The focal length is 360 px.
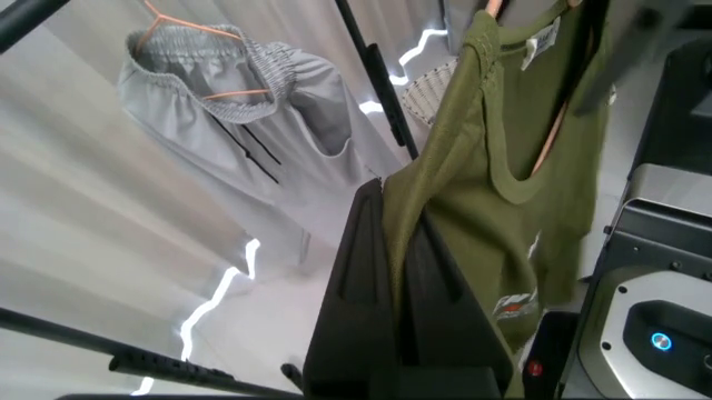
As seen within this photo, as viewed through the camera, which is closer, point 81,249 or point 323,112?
point 323,112

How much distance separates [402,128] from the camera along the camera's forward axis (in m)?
0.930

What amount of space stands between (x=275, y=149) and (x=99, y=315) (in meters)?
1.026

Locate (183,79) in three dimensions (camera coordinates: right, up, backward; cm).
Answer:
(-24.3, 17.6, -51.0)

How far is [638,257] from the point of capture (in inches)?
15.22

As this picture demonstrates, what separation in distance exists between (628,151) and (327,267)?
1125 millimetres

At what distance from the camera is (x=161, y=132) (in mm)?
542

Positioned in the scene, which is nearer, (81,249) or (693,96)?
(693,96)

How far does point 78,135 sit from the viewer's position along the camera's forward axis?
0.959m

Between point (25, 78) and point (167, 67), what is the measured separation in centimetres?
62.0

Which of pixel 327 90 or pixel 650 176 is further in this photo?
pixel 327 90

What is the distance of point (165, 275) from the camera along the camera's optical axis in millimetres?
1324

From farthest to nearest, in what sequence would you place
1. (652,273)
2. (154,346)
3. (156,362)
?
(154,346) > (156,362) > (652,273)

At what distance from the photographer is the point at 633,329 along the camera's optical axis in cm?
35.0

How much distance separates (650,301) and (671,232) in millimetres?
84

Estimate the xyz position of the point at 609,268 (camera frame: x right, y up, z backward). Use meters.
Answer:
(0.280, -0.072, -0.391)

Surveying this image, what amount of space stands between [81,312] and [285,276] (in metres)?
0.677

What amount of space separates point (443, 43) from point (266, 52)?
1702mm

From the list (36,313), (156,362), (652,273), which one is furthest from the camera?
(36,313)

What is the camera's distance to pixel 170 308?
1.400m

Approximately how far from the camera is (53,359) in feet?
3.634

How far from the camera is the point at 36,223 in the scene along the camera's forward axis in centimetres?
96.2

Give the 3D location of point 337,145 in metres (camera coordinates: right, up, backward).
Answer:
(-0.025, 0.092, -0.578)
